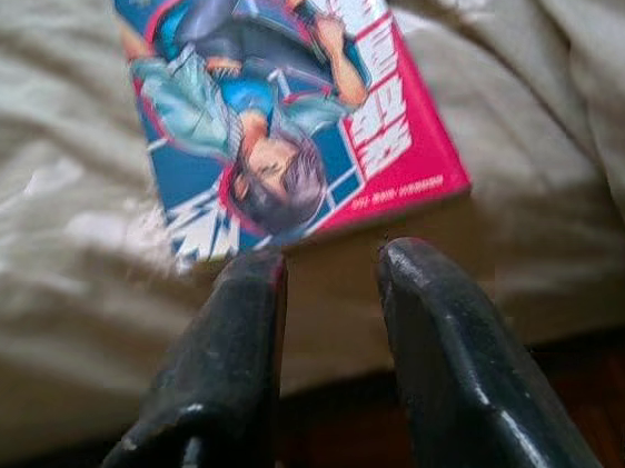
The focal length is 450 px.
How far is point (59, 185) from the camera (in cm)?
23.6
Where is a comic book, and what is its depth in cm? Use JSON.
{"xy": [293, 127], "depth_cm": 22.2}
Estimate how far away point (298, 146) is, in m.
0.22
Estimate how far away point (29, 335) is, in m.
0.22
